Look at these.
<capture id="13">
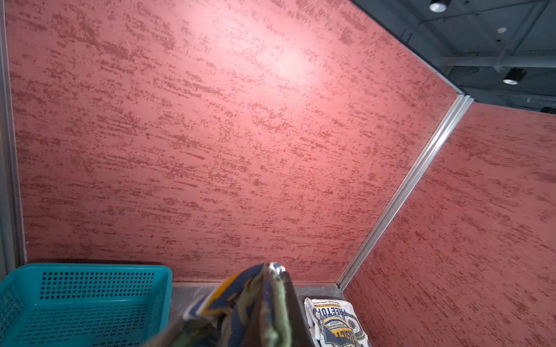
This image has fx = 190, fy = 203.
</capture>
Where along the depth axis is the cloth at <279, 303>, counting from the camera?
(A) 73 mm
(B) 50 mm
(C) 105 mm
A

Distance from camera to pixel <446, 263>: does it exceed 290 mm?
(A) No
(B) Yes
B

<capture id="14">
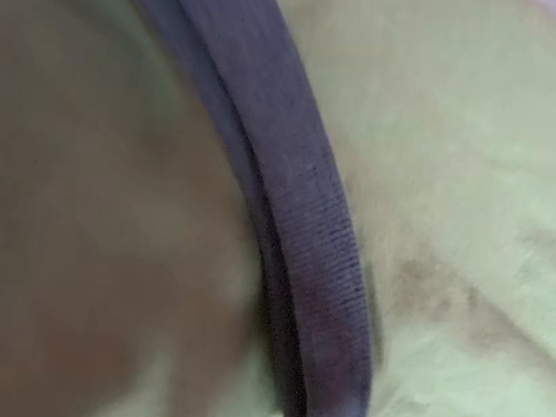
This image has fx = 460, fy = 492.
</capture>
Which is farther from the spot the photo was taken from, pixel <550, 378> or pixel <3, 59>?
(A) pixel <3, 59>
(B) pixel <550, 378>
B

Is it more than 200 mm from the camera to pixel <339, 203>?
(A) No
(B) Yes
A

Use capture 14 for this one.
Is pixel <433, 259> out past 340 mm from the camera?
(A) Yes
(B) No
B

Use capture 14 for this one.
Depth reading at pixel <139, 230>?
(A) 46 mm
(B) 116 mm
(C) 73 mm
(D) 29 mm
B

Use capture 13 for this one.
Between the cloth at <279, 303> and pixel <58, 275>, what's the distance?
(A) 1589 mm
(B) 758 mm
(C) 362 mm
B

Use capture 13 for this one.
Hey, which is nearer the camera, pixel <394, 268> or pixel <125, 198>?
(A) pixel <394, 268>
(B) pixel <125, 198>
B

